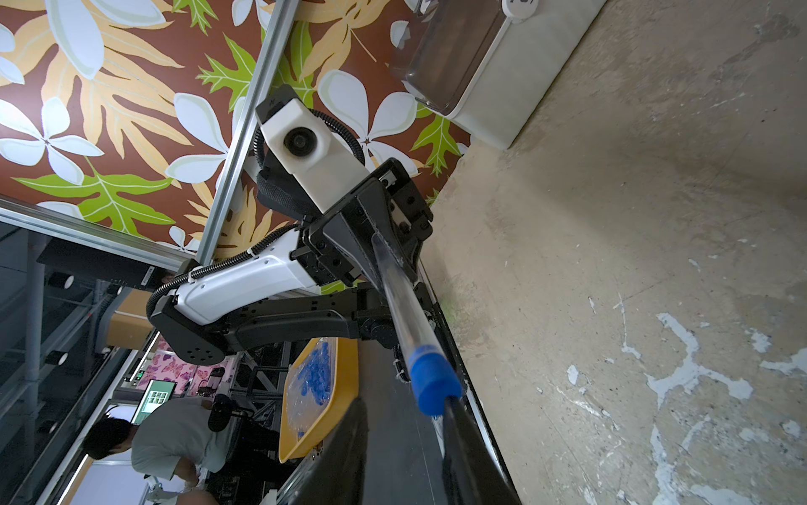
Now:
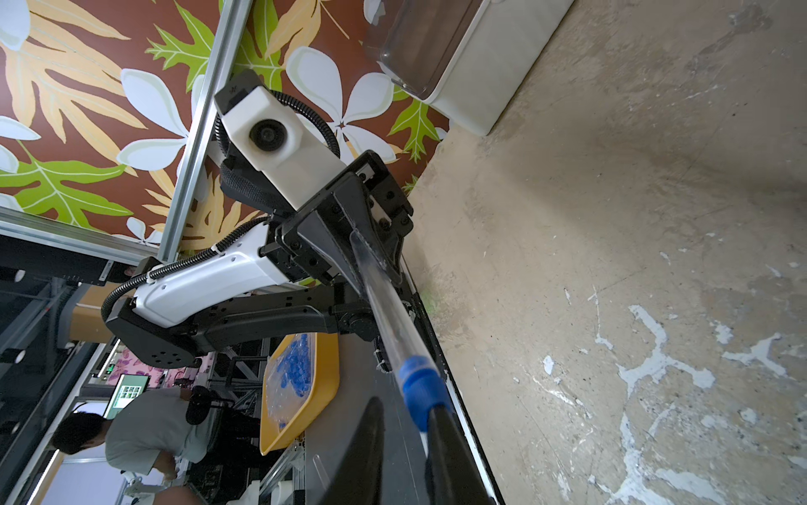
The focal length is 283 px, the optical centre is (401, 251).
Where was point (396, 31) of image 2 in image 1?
[421, 53]
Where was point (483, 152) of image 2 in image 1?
[504, 165]
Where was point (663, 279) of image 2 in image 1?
[692, 286]
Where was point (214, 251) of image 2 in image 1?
[250, 254]
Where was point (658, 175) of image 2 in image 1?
[685, 182]
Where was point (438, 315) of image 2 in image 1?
[458, 325]
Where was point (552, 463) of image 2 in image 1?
[578, 477]
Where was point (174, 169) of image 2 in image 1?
[213, 182]
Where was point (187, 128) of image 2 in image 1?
[227, 144]
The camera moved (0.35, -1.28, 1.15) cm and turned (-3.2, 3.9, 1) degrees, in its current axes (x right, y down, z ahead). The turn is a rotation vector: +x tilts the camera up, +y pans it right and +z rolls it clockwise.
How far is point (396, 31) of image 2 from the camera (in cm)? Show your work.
Match in image 1: (421, 53)
Lens distortion: small, but non-square pixels can throw off triangulation
Estimated depth ≈ 37.2 cm
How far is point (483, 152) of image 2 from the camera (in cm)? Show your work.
Match in image 1: (504, 165)
Lens distortion: small
With the camera's turn undone = (504, 165) rotated by (3.2, -3.9, -1) degrees = (483, 148)
Parallax in y = 148 - 152 = -4 px, too small to triangulate
Estimated depth ≈ 48.6 cm
